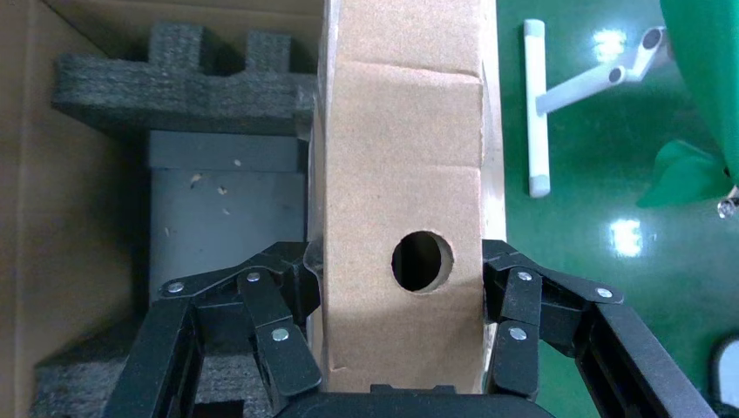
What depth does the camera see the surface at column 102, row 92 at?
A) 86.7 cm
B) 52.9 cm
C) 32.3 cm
C
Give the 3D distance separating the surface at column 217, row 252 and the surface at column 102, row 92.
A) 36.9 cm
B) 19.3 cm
B
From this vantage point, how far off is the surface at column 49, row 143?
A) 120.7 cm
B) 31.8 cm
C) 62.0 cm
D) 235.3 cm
B
